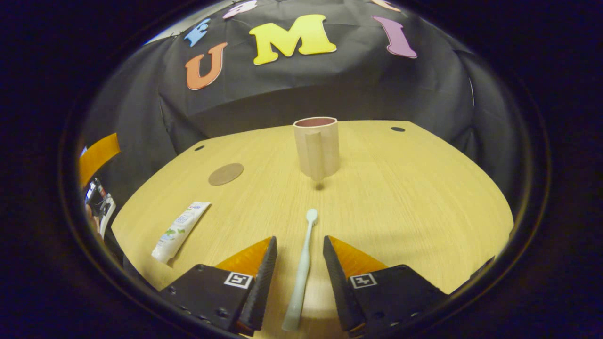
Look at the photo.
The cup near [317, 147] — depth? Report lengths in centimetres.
21.3 centimetres.
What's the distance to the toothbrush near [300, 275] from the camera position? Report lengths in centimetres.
11.9 centimetres.
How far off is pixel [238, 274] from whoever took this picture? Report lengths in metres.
0.068 metres.
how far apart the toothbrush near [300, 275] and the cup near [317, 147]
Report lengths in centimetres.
18.6 centimetres.
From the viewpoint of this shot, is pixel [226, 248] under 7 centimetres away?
No.
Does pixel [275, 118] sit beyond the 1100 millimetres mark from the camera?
No.
